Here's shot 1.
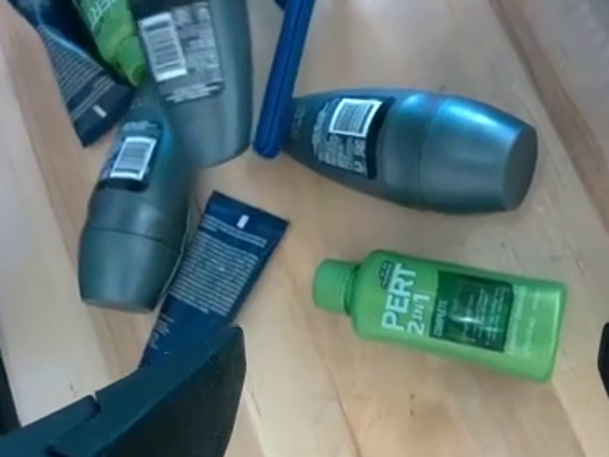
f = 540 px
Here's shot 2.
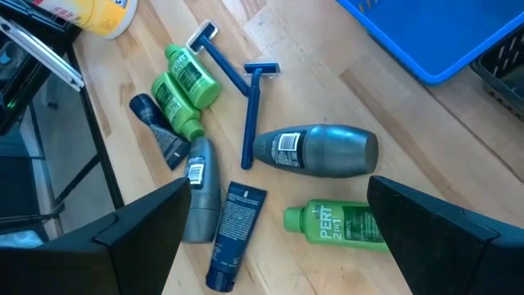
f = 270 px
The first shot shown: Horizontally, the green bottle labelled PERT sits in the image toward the right.
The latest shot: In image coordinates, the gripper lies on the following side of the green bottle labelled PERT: right.
